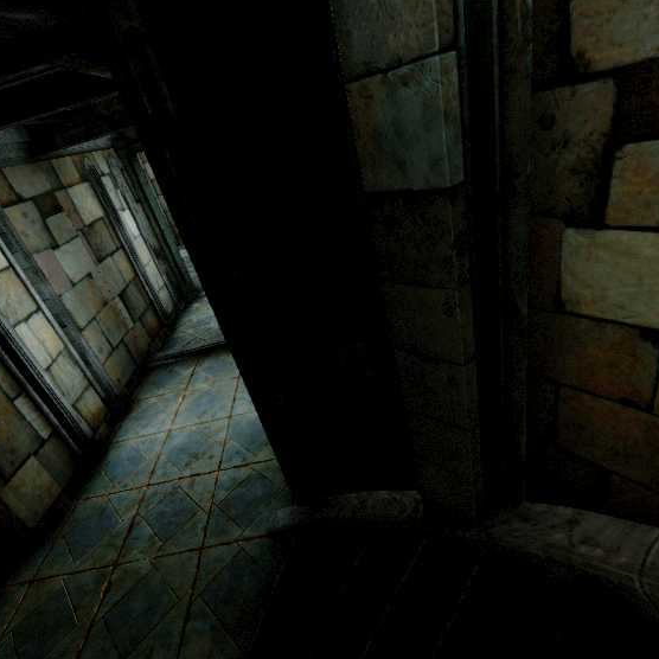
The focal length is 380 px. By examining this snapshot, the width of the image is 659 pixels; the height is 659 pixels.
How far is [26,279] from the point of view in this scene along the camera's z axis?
468 centimetres

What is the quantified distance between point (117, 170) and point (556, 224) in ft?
28.6

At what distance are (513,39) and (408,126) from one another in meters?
0.33

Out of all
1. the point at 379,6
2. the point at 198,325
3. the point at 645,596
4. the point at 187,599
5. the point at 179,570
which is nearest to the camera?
the point at 379,6

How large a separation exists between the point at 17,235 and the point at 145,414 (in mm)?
3072

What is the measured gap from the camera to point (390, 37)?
1088 mm

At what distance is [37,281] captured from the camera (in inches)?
194

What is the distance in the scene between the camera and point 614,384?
1.61 m

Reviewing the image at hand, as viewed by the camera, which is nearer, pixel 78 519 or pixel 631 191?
pixel 631 191

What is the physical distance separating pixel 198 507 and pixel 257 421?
1.32 metres

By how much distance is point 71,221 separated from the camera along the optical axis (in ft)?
19.3

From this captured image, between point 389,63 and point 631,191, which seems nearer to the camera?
point 389,63

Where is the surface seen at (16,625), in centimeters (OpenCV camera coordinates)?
(-299, 280, 352)

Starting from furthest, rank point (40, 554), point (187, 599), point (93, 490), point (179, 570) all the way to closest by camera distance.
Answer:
point (93, 490)
point (40, 554)
point (179, 570)
point (187, 599)

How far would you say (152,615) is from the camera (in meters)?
3.34

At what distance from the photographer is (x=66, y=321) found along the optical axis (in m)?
5.28

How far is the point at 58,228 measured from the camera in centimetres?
554

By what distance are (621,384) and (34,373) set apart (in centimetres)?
570

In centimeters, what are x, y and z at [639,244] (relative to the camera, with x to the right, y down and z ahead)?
(101, -28, 130)

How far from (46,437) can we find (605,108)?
5837mm

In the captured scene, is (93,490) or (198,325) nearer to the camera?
(93,490)

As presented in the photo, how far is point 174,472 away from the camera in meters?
4.73

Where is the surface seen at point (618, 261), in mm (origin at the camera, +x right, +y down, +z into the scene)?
(997, -240, 1374)
